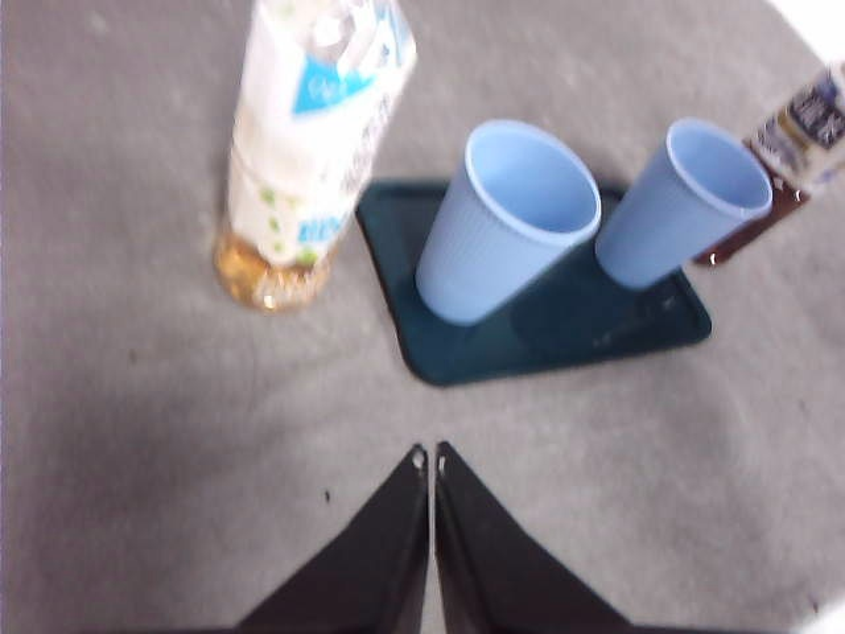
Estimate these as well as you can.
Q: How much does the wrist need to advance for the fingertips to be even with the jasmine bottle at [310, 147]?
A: 0.150 metres
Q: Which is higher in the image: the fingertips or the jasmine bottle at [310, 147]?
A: the jasmine bottle at [310, 147]
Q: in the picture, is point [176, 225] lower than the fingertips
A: no
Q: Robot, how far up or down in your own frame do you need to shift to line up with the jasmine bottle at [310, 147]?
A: 0.050 metres up
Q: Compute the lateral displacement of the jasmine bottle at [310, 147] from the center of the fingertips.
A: 0.051 metres left
